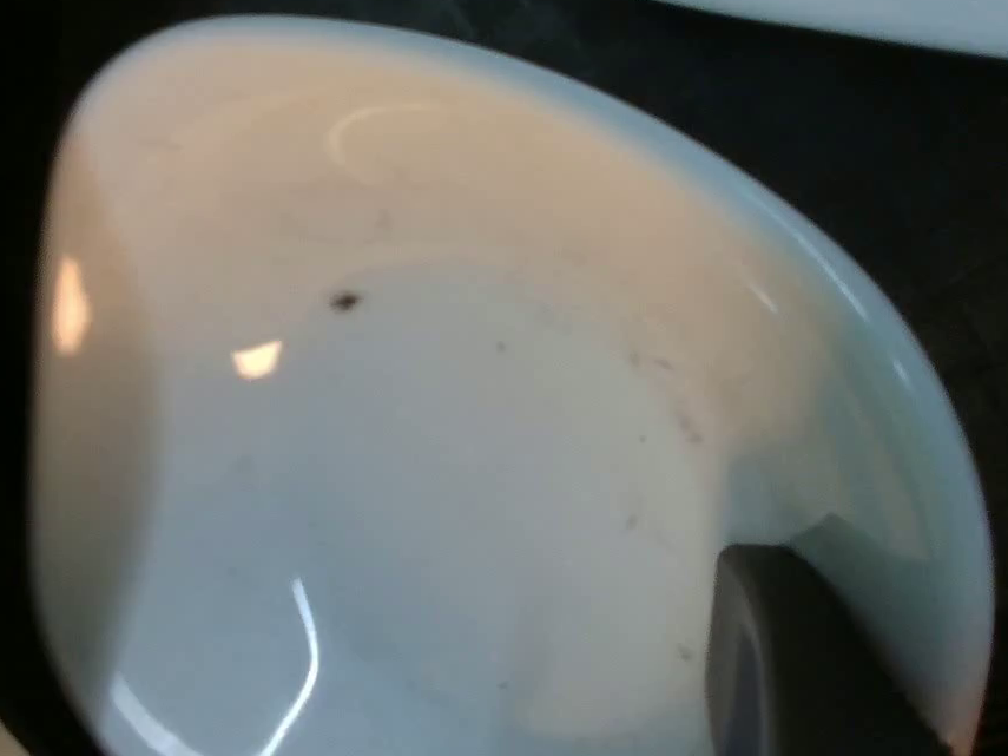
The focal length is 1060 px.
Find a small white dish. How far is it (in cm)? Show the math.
Location: (421, 462)
Edges: (35, 386), (940, 386)
Apparent size = 940 - 35 = 905 px
True size ≈ 11.8 cm
Depth = focal length × true size / apparent size = 1060 × 11.8 / 905 = 13.8 cm
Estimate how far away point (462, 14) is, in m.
0.135
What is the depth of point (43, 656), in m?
0.164
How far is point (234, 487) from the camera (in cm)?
15.2
